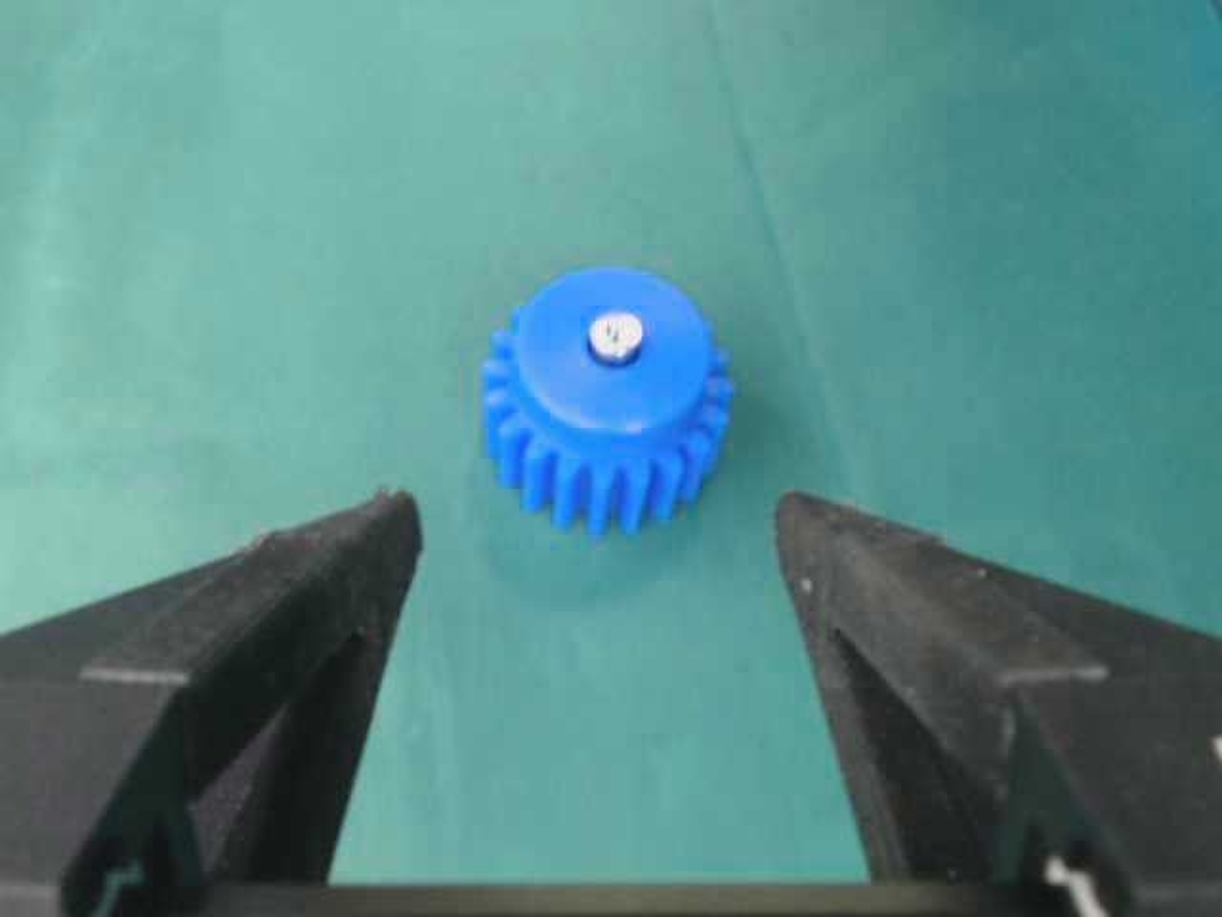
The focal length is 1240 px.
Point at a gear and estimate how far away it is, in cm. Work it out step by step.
Pixel: (608, 392)
Edges: (608, 268), (608, 522)
Size in the image = 522 - 268 = 254 px
Real size ≈ 6.6 cm
Depth = focal length * real size / size in the image = 1240 * 6.6 / 254 = 32.2 cm
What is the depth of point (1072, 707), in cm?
8.4
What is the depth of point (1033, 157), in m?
0.407
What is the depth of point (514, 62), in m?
0.413
